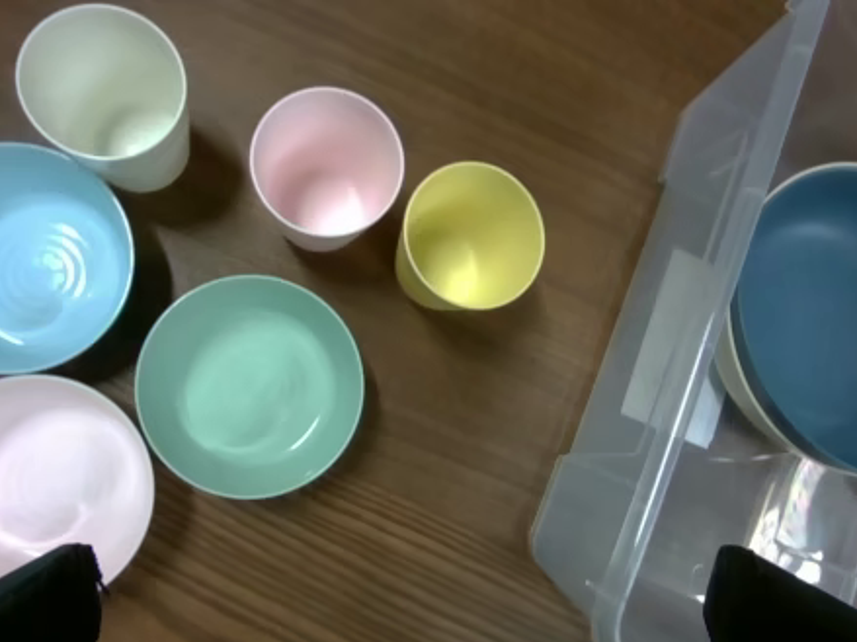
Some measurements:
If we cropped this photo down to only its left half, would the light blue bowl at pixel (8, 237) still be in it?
yes

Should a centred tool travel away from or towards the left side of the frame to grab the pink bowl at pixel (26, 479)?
towards

